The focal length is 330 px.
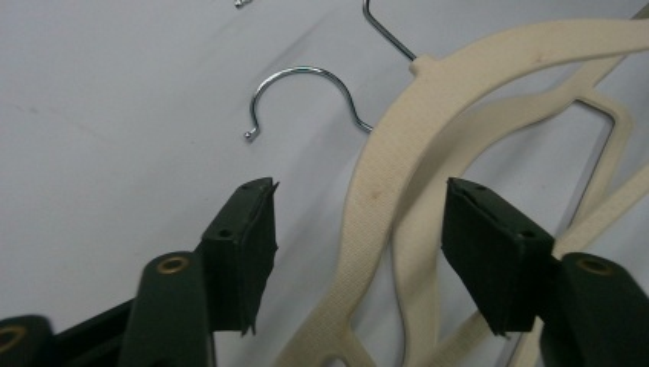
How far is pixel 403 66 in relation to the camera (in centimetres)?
16.9

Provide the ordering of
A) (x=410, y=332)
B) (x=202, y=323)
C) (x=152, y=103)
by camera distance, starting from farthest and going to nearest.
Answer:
(x=152, y=103) > (x=410, y=332) > (x=202, y=323)

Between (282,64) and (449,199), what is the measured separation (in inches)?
4.54

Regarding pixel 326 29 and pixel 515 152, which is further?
pixel 326 29

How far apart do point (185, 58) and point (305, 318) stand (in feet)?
0.46

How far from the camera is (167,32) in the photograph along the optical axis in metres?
0.18

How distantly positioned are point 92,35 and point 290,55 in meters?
0.11

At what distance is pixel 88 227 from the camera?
13.5 centimetres

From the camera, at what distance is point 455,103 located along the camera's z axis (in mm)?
107

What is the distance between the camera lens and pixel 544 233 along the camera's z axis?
0.07 m

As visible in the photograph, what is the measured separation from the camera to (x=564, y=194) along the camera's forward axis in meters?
0.14

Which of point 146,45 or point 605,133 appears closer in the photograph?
point 605,133

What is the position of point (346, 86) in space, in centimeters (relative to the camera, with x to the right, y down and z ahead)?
(1.1, -4.8, 16.4)

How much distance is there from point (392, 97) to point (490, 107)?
46 millimetres

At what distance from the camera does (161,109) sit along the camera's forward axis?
0.16m

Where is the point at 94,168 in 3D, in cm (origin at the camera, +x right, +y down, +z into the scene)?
(-10.2, -0.7, 14.6)

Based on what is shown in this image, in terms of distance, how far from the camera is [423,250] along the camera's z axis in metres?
0.13
